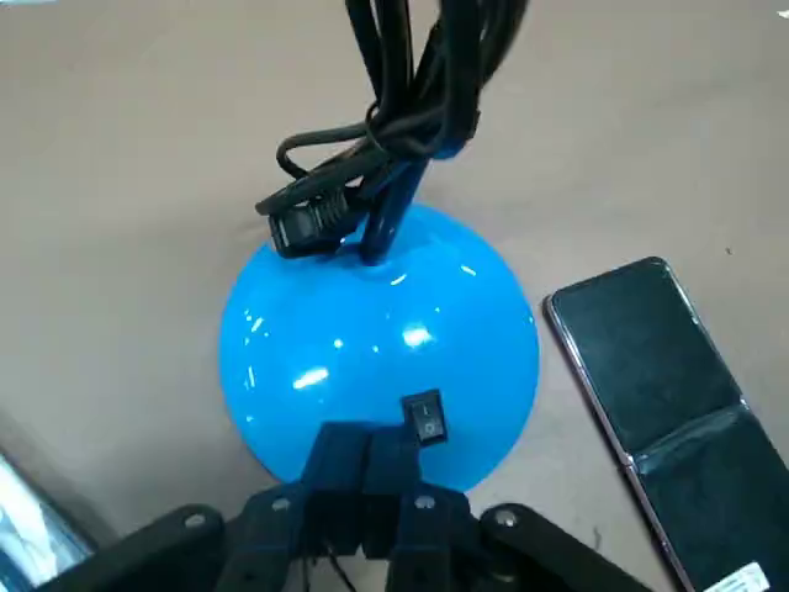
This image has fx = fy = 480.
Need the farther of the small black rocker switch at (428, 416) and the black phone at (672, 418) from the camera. black phone
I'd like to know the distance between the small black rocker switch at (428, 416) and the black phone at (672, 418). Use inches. 5
